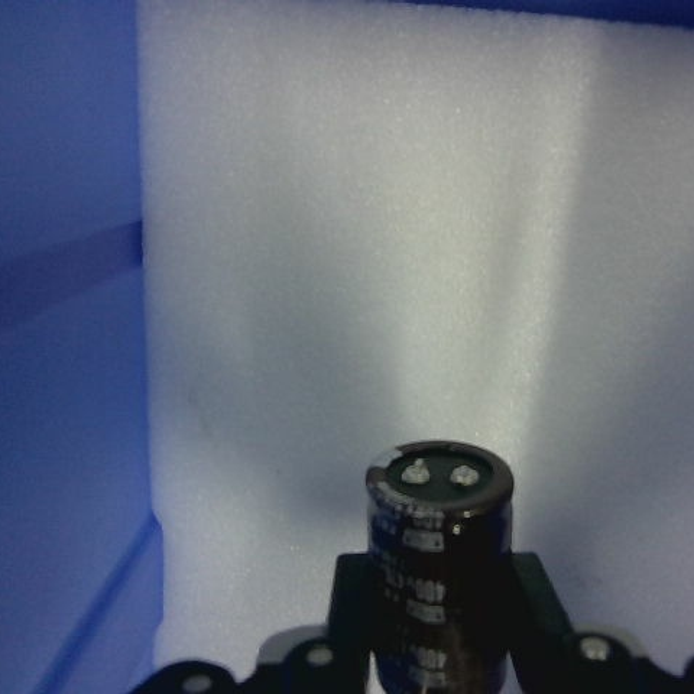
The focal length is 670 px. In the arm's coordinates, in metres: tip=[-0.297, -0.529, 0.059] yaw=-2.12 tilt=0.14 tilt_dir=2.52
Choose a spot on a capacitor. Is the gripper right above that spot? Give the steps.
Capacitor: pixel (438, 516)
Where the gripper would land: (436, 594)
Gap right in the picture: about -0.002 m
Gap up in the picture: about 0.035 m
Picture right, in the arm's axes = (cos(yaw), sin(yaw)) = (cos(-2.12), sin(-2.12)) = (-0.522, -0.853)
Picture up, in the arm's axes = (-sin(yaw), cos(yaw)) = (0.853, -0.522)
Move = gap right * picture right + gap up * picture up = -0.002 * (-0.522, -0.853) + 0.035 * (0.853, -0.522) = (0.031, -0.017) m
New position = tip + move = (-0.297, -0.529) + (0.031, -0.017) = (-0.266, -0.546) m
Distance to move = sqrt(0.031^2 + (-0.017)^2) = 0.035 m
Lined up (within 0.02 m)? 0.035 >= 0.02, so no
